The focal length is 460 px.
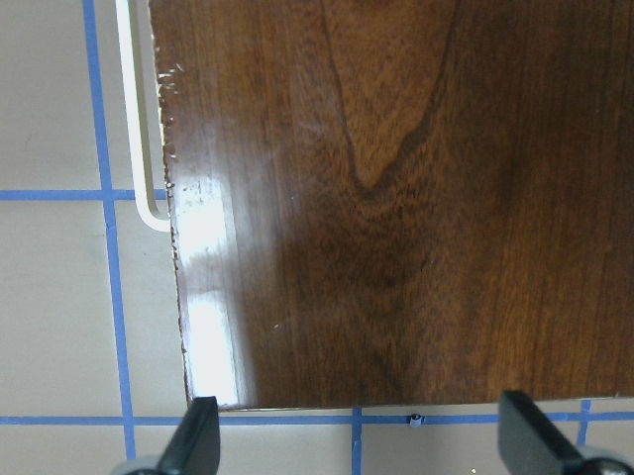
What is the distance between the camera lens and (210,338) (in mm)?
238

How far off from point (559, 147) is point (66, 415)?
1.674ft

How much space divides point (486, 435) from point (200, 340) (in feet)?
1.23

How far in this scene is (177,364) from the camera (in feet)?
1.53

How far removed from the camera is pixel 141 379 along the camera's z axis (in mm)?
469

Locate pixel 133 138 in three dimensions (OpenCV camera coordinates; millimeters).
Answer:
(-111, -60, 273)

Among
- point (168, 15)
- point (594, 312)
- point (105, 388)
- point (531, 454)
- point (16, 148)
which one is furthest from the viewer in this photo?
point (105, 388)

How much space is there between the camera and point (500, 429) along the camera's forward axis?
0.14 meters

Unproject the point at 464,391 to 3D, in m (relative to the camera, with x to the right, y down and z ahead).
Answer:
(0.078, 0.082, 0.248)

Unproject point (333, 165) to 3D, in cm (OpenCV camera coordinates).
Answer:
(0.7, -3.6, 22.1)

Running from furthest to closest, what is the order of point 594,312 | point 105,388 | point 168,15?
1. point 105,388
2. point 594,312
3. point 168,15

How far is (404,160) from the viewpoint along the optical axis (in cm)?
22.2

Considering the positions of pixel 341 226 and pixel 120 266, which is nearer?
pixel 341 226

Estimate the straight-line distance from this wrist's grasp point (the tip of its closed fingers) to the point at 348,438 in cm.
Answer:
35.8

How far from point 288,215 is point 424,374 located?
0.367 feet

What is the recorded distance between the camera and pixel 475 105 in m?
0.22

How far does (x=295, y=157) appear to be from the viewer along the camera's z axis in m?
0.22

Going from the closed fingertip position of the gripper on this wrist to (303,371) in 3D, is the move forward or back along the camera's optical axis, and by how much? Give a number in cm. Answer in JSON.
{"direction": "forward", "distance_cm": 8.3}

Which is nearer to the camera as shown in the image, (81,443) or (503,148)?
(503,148)

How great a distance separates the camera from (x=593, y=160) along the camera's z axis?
8.79 inches

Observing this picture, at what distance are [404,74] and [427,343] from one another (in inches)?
5.34

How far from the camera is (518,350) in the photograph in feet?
0.80

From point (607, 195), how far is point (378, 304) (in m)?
0.12

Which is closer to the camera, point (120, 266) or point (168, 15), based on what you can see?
point (168, 15)

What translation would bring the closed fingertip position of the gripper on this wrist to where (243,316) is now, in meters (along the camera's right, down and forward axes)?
(-0.052, -0.018, 0.076)

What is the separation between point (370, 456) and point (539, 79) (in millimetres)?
413

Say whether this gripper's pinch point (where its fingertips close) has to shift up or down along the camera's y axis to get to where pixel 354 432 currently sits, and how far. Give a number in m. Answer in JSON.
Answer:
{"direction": "down", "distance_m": 0.145}
